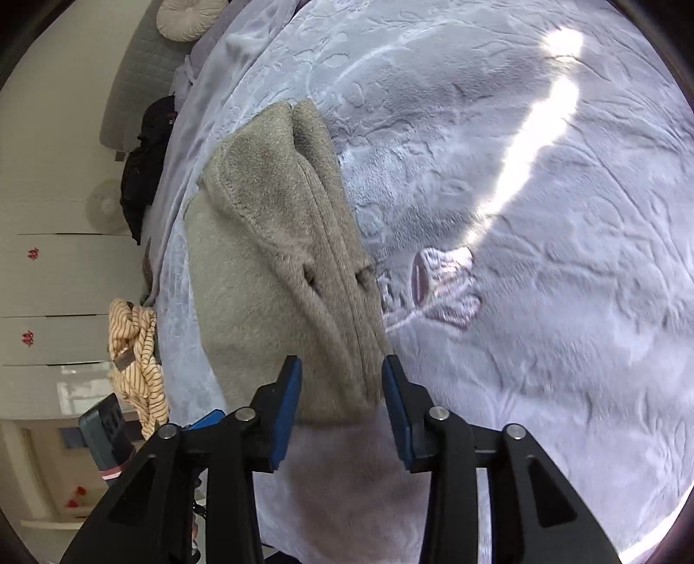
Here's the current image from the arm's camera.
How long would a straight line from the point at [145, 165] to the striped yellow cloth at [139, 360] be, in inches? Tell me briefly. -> Looks like 30.1 in.
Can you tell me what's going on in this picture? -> A black two-fingered gripper is held over a folded greyish-tan garment on a bed with a plush, pale bedspread, with white drawers and other household items off to the left.
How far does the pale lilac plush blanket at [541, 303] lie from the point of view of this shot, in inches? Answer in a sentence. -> I'd estimate 3.6 in.
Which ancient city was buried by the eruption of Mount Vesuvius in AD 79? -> Pompeii
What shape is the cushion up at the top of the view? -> It is round.
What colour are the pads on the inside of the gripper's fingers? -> Dark blue
